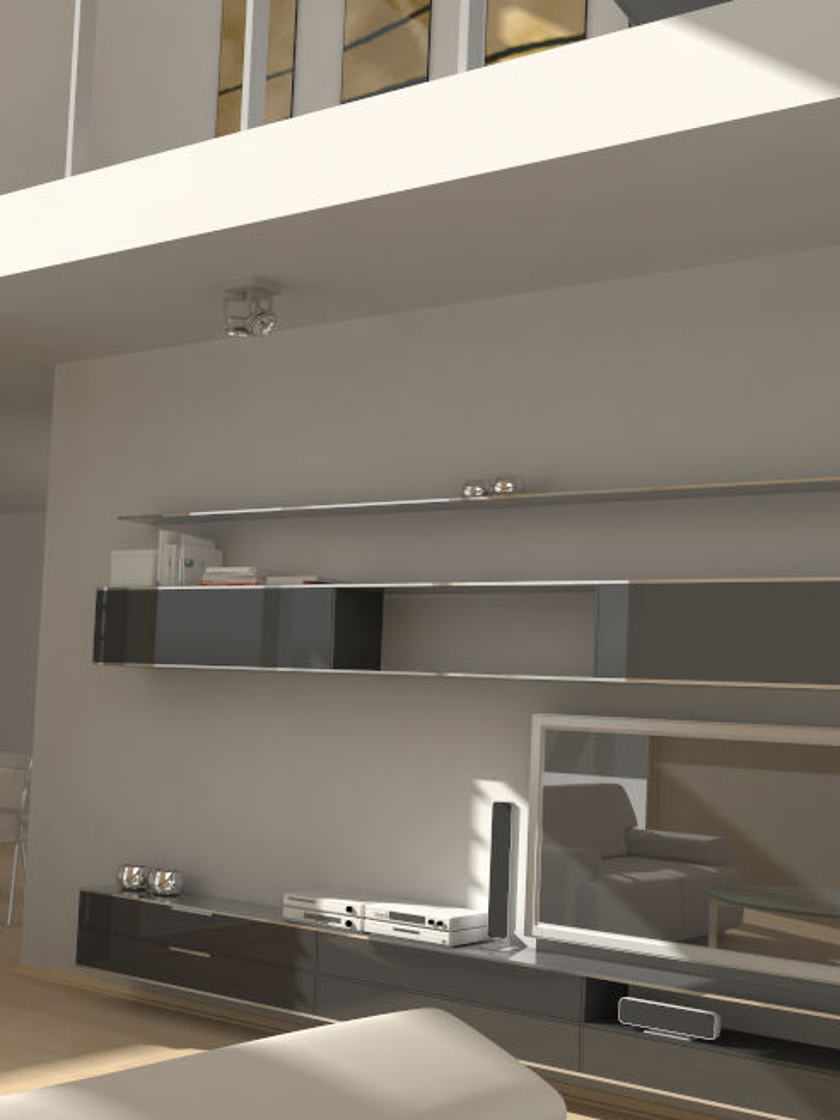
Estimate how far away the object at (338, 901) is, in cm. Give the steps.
Opposite edges: (283, 903), (381, 900)
Actual size ≈ 34.9 cm
Apparent size = sqrt((381 - 283)^2 + (903 - 900)^2) = 98 px
Focal length ≈ 1510 px
Distance from the camera = focal length * actual size / apparent size = 1510 * 34.9 / 98 = 537.7 cm
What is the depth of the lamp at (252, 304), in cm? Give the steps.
Opposite edges: (254, 279), (254, 337)
Actual size ≈ 20.4 cm
Apparent size = 337 - 279 = 58 px
Distance from the camera = focal length * actual size / apparent size = 1510 * 20.4 / 58 = 531.1 cm
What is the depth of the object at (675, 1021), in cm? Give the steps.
Opposite edges: (617, 1011), (720, 1029)
Actual size ≈ 31.1 cm
Apparent size = sqrt((720 - 617)^2 + (1029 - 1011)^2) = 105 px
Distance from the camera = focal length * actual size / apparent size = 1510 * 31.1 / 105 = 447.2 cm
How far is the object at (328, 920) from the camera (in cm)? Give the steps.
Opposite edges: (283, 913), (363, 925)
Actual size ≈ 29.0 cm
Apparent size = sqrt((363 - 283)^2 + (925 - 913)^2) = 81 px
Distance from the camera = focal length * actual size / apparent size = 1510 * 29.0 / 81 = 540.6 cm
